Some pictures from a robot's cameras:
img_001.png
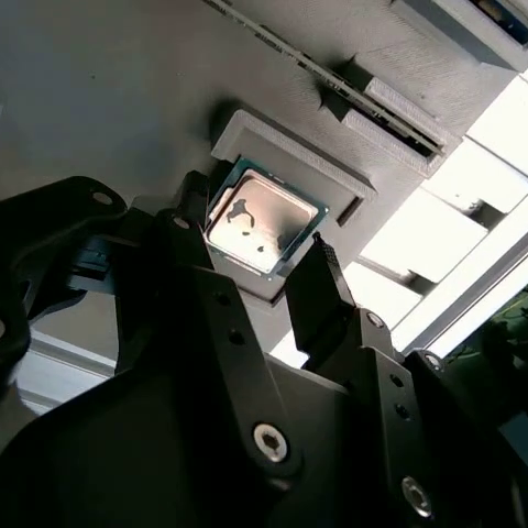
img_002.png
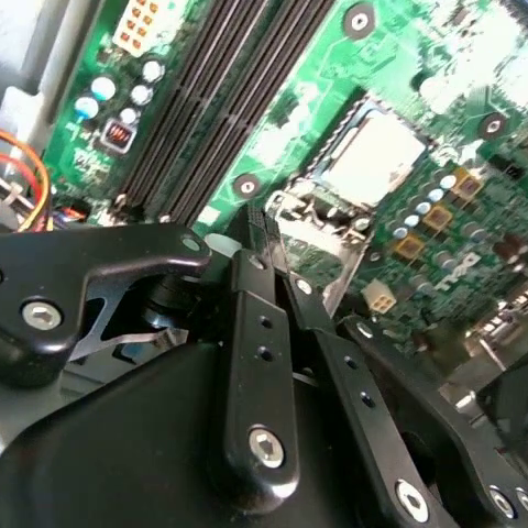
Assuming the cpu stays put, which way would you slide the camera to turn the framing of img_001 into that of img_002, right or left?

Left

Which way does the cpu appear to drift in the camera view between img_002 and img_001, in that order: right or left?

Left

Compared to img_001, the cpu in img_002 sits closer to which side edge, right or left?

Right

